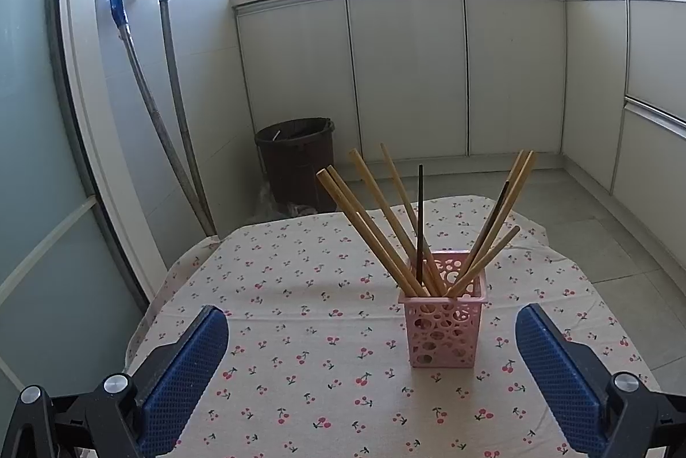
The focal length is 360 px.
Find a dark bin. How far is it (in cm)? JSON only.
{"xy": [295, 150], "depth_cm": 101.0}
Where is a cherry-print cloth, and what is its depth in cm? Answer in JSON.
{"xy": [315, 443], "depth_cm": 27.1}
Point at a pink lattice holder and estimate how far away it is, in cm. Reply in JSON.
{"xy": [442, 327], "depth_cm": 31.0}
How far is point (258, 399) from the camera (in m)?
0.317
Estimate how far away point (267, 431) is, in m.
0.283
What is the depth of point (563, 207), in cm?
109.8
